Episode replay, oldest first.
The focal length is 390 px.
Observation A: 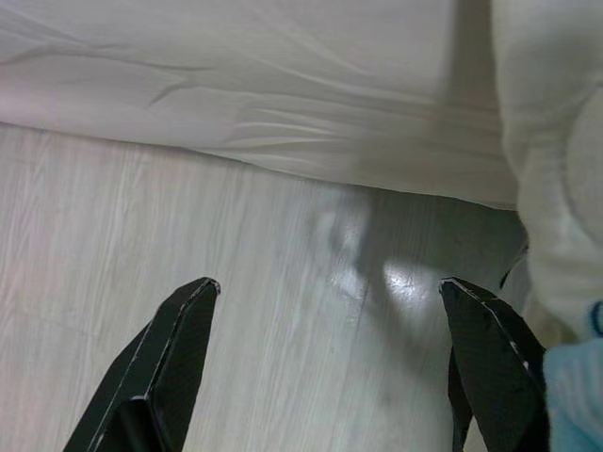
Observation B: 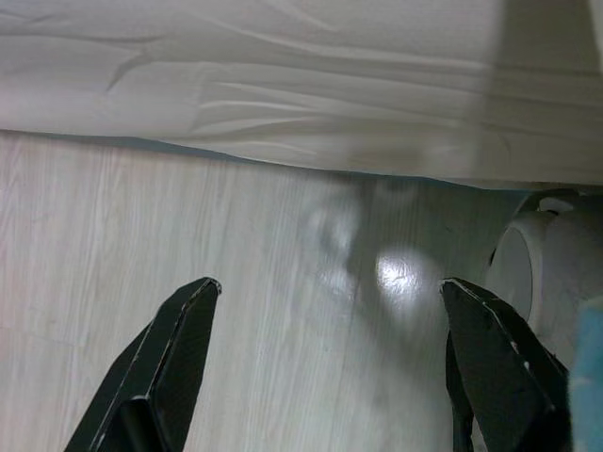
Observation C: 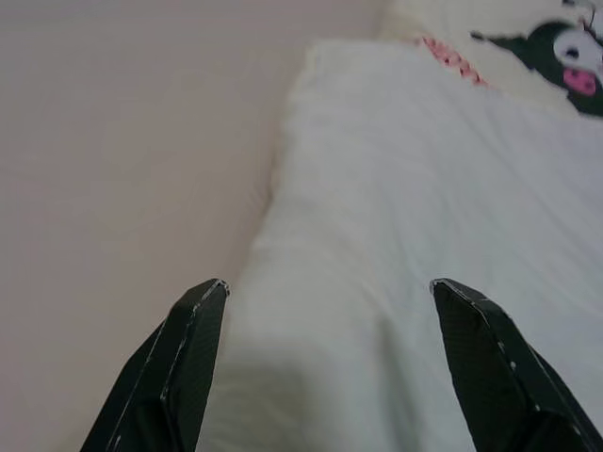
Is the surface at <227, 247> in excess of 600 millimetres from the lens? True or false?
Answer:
False
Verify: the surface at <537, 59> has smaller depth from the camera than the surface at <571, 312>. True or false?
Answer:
False
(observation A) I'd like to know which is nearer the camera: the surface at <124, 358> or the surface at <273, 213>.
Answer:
The surface at <124, 358>
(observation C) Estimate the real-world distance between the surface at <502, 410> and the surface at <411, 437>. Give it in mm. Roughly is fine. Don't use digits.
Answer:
Seventy millimetres
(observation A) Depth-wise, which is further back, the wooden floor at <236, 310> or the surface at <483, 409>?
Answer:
The wooden floor at <236, 310>
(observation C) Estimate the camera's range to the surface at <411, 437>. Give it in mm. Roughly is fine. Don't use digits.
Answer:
One hundred thirty-five millimetres
